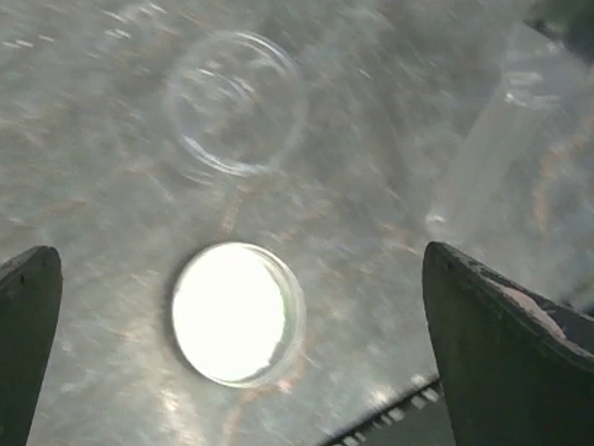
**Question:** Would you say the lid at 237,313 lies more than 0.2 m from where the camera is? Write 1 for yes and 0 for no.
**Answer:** 1

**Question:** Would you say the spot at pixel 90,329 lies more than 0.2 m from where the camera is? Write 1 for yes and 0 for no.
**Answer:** 1

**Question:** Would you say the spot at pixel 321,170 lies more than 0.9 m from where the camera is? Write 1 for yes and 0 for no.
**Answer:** 0

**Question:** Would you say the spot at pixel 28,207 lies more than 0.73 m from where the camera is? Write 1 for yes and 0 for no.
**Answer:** 0

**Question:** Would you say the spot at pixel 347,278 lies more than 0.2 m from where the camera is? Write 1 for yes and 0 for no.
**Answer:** 1

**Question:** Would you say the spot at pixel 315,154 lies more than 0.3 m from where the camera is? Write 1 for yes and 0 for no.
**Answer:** 1

